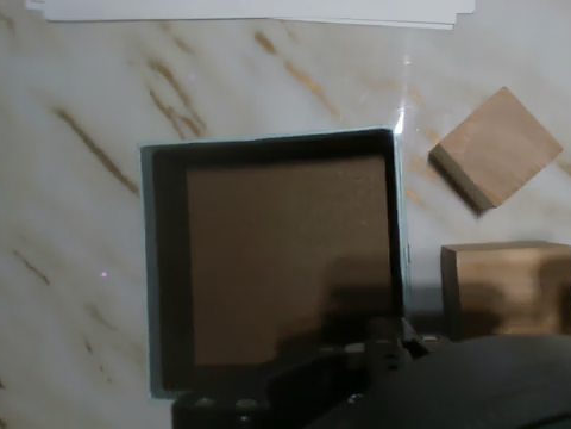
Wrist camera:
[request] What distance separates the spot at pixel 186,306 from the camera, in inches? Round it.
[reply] 14 in
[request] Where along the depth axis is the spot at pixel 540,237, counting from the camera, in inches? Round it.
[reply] 13 in
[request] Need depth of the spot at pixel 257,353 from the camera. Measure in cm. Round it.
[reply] 37 cm
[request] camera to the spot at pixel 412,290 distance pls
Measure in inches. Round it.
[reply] 14 in
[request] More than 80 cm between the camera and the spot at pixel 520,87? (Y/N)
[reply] N
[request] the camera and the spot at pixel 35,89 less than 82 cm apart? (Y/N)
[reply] Y
